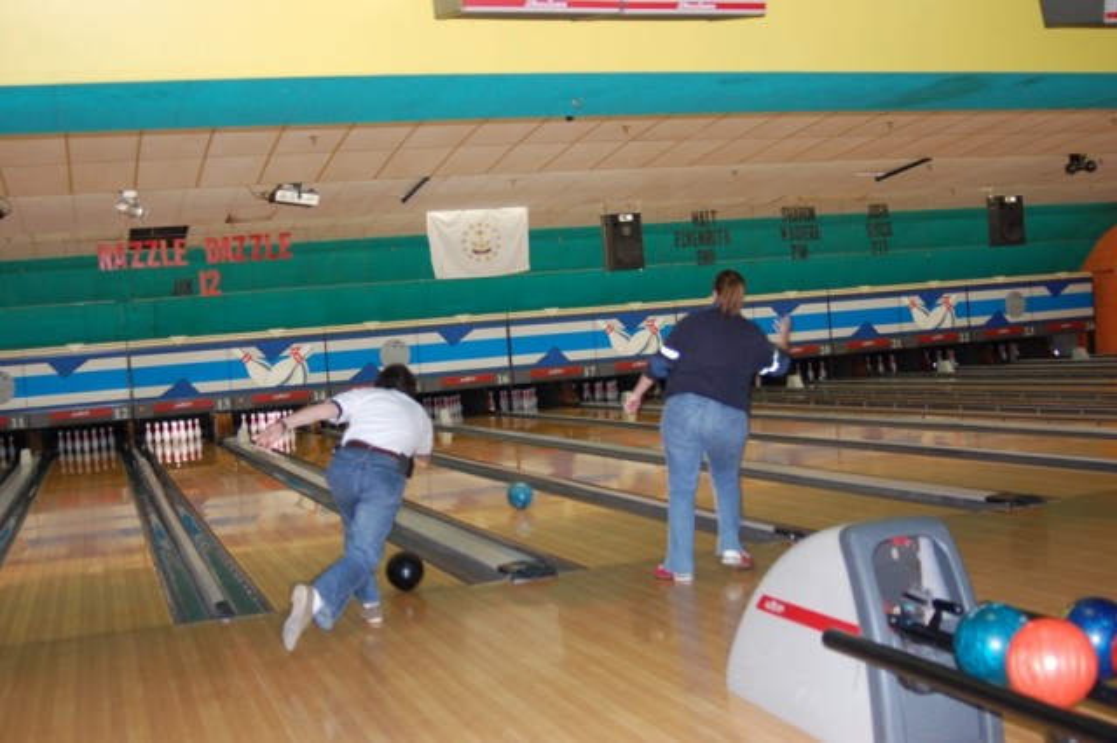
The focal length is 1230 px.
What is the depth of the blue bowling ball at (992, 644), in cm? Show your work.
Edge pixels: (999, 602), (976, 678)
Actual span ≈ 15.2 cm
Span in the image = √((999 − 976)² + (678 − 602)²) = 79 px
Depth = focal length × actual span ÷ span in the image = 1230 × 15.2 ÷ 79 = 236.7 cm
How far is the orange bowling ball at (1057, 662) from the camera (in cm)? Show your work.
Edge pixels: (1005, 663), (1098, 663)
Actual span ≈ 17.0 cm
Span in the image = 1098 − 1005 = 93 px
Depth = focal length × actual span ÷ span in the image = 1230 × 17.0 ÷ 93 = 224.8 cm
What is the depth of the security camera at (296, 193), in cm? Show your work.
Edge pixels: (268, 193), (319, 198)
Actual span ≈ 35.6 cm
Span in the image = √((319 − 268)² + (198 − 193)²) = 51 px
Depth = focal length × actual span ÷ span in the image = 1230 × 35.6 ÷ 51 = 858.6 cm
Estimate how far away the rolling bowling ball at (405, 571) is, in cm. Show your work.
Edge pixels: (405, 550), (405, 592)
Actual span ≈ 16.5 cm
Span in the image = 592 − 550 = 42 px
Depth = focal length × actual span ÷ span in the image = 1230 × 16.5 ÷ 42 = 483.2 cm
